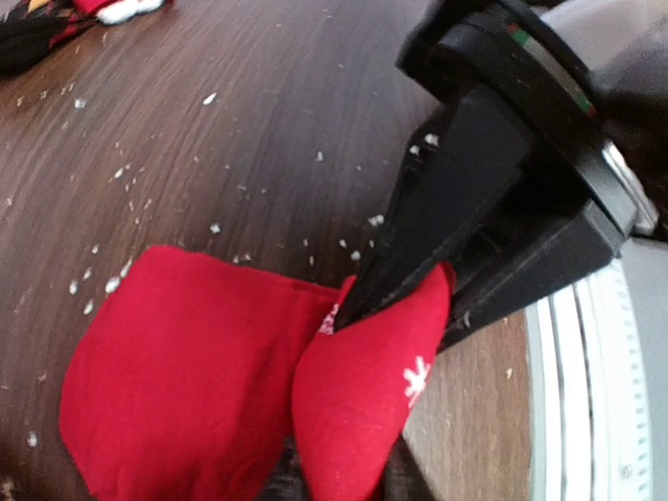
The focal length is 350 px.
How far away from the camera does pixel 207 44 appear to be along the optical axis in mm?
174

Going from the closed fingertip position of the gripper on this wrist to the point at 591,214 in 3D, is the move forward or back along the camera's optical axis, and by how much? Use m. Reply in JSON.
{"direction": "back", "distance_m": 0.022}

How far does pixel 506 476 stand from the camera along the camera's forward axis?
0.404ft

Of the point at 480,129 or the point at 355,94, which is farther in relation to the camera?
the point at 355,94

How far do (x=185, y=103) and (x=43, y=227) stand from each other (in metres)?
0.089

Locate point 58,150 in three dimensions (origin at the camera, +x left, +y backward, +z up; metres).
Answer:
(0.126, -0.115, 0.048)

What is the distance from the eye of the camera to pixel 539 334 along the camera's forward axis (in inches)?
6.50

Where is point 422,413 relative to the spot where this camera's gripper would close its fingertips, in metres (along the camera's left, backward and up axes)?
(-0.029, -0.031, -0.007)

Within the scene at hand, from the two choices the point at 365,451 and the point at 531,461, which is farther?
the point at 531,461

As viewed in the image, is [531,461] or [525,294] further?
[531,461]

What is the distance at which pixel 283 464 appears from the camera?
0.071 meters

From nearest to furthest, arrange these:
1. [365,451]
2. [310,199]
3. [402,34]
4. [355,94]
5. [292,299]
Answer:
[365,451], [292,299], [310,199], [355,94], [402,34]

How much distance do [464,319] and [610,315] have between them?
7.41 inches

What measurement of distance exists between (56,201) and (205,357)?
0.091 m

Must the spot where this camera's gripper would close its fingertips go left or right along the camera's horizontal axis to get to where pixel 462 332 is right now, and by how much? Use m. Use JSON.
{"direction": "right", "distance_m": 0.032}

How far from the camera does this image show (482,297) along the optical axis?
0.088 m

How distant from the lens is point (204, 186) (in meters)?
0.134

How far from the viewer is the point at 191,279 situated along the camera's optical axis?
10.5 cm

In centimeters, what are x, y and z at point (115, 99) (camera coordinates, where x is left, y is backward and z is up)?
(11.3, -13.6, 7.9)

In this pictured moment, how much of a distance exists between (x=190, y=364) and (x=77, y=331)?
45mm

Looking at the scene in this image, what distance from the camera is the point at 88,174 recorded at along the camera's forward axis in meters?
0.116

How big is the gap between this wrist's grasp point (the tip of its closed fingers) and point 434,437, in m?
0.047

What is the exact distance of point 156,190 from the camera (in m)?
0.125

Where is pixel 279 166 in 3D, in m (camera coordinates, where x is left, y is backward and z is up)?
(0.029, -0.152, 0.042)

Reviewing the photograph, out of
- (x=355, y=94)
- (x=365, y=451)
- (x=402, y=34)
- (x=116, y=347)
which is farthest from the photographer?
(x=402, y=34)

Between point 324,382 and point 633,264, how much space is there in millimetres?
313

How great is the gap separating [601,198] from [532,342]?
0.113 m
